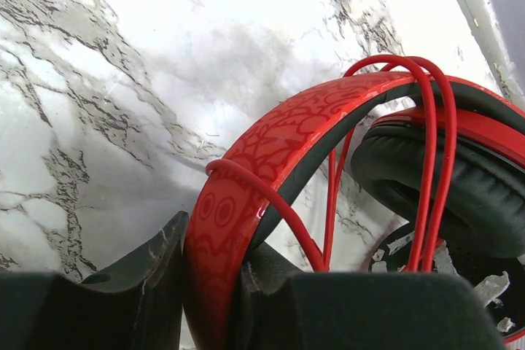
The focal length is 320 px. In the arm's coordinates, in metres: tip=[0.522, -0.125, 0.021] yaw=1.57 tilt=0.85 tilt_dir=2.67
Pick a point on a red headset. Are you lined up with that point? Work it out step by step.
Red headset: pixel (464, 138)
Spot straight below the gripper: (201, 213)
Offset right in the picture: about 0.088 m
Offset up in the picture: about 0.038 m
Picture right, in the arm's axes = (cos(yaw), sin(yaw)) = (cos(1.57), sin(1.57)) = (0.001, 1.000)
Picture up, in the arm's axes = (-sin(yaw), cos(yaw)) = (-1.000, 0.001)
Move = offset right * picture right + offset up * picture up = 0.088 * (0.001, 1.000) + 0.038 * (-1.000, 0.001) = (-0.038, 0.088) m
Target = tip + move = (0.522, -0.125) + (-0.038, 0.088) = (0.484, -0.037) m
Distance to move = sqrt((-0.038)^2 + 0.088^2) = 0.096 m
Lined up (within 0.02 m)? 0.096 >= 0.02, so no
